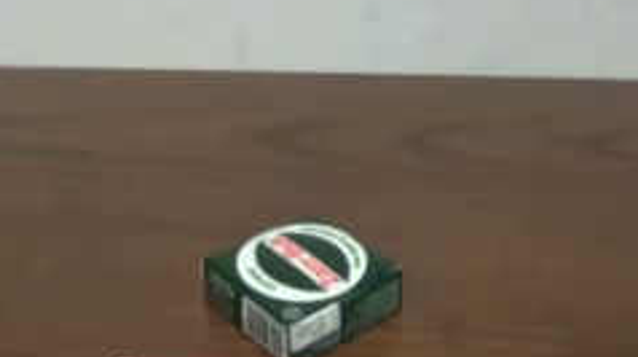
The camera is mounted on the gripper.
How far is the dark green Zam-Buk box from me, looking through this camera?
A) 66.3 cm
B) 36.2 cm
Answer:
B)
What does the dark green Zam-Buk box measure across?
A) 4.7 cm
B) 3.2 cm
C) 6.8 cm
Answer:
C)
